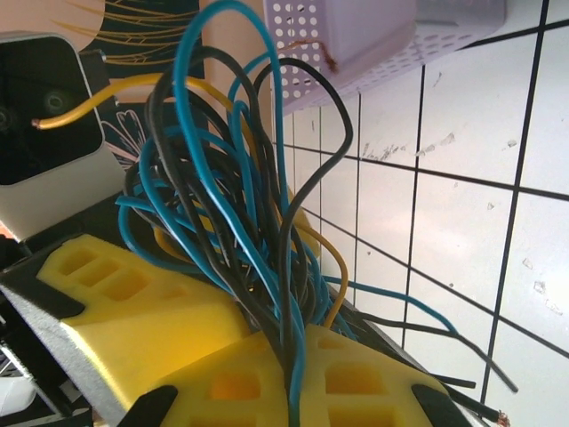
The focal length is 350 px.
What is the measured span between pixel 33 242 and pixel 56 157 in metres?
0.032

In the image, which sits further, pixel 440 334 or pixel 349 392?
pixel 440 334

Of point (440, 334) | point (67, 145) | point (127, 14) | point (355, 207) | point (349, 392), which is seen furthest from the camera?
point (127, 14)

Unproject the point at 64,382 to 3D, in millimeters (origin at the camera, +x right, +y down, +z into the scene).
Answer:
(-81, 61, 128)

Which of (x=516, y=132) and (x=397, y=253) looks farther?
(x=397, y=253)

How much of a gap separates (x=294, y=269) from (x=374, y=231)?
32.3 centimetres

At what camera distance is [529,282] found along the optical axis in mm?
241

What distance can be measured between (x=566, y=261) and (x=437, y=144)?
13.2cm

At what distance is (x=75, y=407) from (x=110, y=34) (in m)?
0.679

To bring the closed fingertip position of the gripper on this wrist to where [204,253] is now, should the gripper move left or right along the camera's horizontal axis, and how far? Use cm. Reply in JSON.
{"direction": "left", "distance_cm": 2.1}

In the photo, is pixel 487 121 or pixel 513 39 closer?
pixel 513 39

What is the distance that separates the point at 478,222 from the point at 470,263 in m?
0.036

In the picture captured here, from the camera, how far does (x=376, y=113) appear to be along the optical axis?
37.6 cm

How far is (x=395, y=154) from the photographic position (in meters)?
0.357

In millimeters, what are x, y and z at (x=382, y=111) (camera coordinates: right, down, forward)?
(103, -110, 366)

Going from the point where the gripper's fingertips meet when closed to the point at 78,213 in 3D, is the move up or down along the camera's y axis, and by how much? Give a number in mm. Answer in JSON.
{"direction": "up", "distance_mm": 36}

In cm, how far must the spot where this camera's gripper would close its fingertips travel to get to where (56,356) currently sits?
6.9

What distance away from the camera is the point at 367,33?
36.8 centimetres

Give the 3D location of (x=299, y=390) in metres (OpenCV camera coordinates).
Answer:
(0.003, 0.030, 0.061)

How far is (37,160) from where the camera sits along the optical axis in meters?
0.124

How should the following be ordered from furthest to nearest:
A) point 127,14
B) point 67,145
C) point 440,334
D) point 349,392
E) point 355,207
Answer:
1. point 127,14
2. point 355,207
3. point 440,334
4. point 67,145
5. point 349,392

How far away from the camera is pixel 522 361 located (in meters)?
0.254

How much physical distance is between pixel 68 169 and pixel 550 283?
0.923ft

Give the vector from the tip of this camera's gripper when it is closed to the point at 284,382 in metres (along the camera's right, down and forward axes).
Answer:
(-0.002, -0.004, -0.028)

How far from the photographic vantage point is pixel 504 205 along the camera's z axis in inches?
9.91

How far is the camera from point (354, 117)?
417 millimetres

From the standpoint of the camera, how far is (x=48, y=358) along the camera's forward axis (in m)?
0.123
